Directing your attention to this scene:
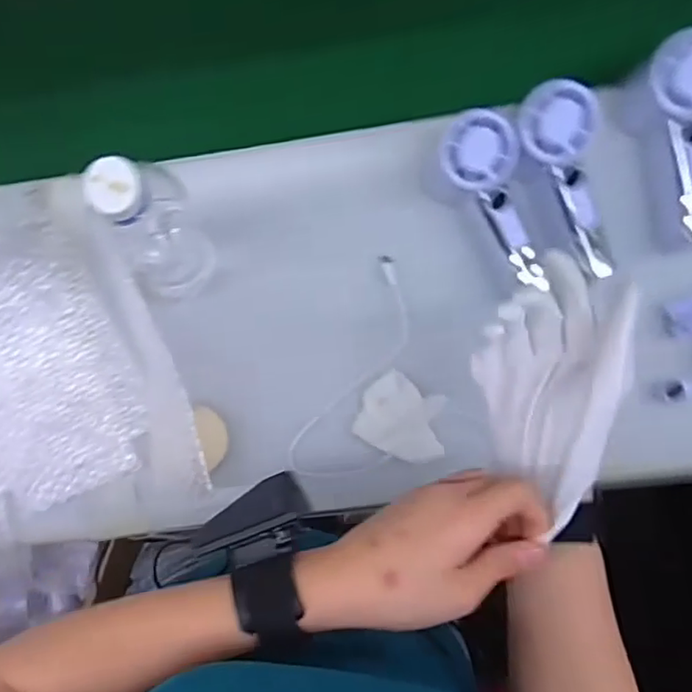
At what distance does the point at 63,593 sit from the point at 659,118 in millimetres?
981

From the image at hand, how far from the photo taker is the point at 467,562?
30.5cm

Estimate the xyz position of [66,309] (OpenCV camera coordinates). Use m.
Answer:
(-0.250, -0.032, 0.504)

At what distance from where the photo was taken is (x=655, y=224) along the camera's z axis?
1.863 ft

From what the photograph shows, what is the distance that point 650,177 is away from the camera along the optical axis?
22.09 inches

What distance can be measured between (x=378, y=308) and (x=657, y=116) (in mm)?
248

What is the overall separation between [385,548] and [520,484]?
0.087 m

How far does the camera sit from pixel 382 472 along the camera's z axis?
0.546 metres

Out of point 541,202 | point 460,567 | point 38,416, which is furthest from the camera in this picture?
point 541,202

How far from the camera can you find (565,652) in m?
0.346

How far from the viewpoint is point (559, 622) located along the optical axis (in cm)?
35.1

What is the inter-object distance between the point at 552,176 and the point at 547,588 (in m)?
0.326

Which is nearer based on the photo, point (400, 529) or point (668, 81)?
point (400, 529)

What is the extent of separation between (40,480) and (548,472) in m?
0.423

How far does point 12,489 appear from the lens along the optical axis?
0.491 m

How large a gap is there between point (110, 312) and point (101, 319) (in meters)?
0.010

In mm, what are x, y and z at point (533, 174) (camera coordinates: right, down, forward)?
(145, -131, 548)

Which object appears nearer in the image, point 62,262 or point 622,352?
point 622,352

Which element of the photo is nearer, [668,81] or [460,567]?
[460,567]

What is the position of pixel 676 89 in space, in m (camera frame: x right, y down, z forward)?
(0.234, -0.179, 0.528)

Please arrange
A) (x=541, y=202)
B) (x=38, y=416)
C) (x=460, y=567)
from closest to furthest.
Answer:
(x=460, y=567) < (x=38, y=416) < (x=541, y=202)

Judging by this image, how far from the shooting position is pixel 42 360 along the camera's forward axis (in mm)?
498

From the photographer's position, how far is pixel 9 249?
0.495 meters
